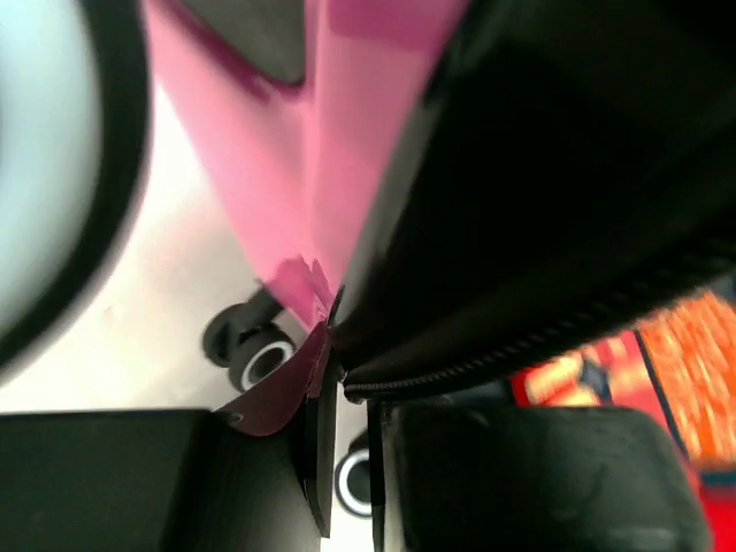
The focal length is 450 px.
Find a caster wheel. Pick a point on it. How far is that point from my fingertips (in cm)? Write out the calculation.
Where the fingertips would meet: pixel (353, 331), depth ≈ 14.9 cm
Caster wheel: pixel (267, 347), depth ≈ 43.3 cm
Forward = object depth - fingertip depth = 43.3 - 14.9 = 28.4 cm
Right of the fingertips ≈ -9.4 cm
Down from the fingertips ≈ 4.7 cm
Straight-line distance = √(forward² + right² + down²) = √(28.4² + (-9.4)² + 4.7²) = 30.3 cm
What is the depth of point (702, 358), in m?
0.302
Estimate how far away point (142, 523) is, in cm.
3.2
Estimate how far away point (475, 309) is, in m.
0.069
